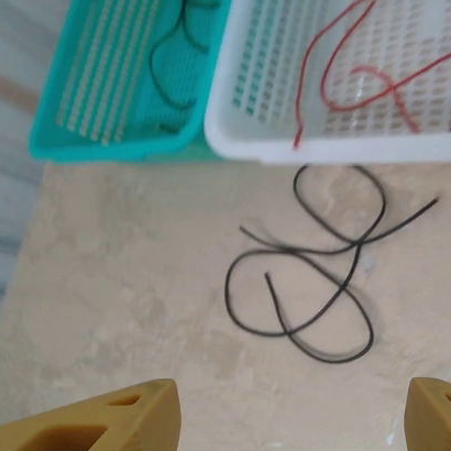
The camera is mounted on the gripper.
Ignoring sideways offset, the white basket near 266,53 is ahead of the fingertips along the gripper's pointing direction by 329 millimetres.
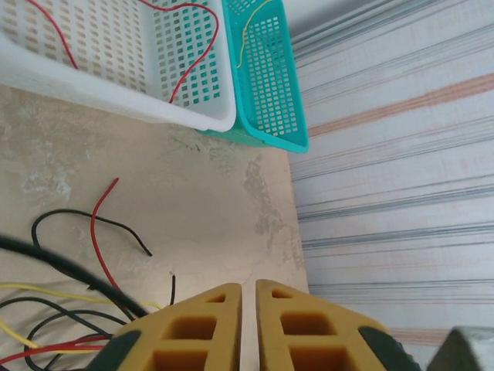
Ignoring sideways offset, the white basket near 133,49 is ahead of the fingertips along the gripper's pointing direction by 342 millimetres.
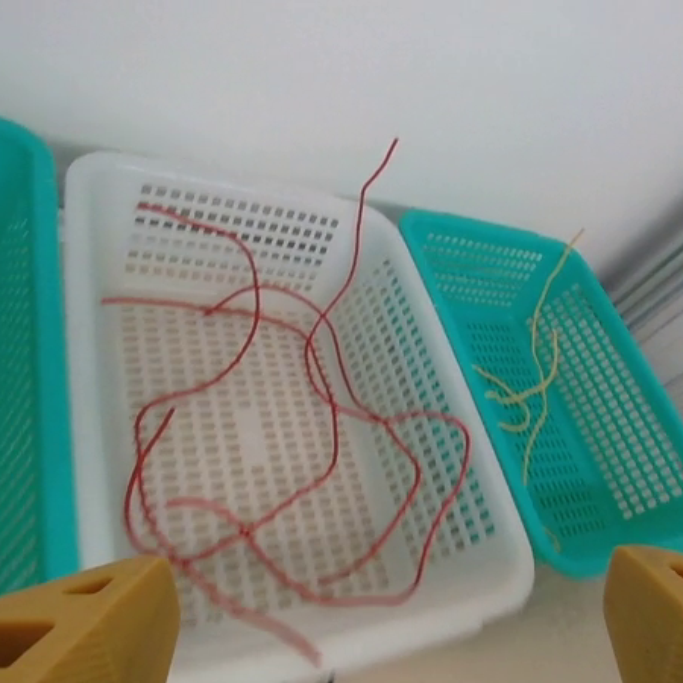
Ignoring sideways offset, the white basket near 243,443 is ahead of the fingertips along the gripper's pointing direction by 298 millimetres.
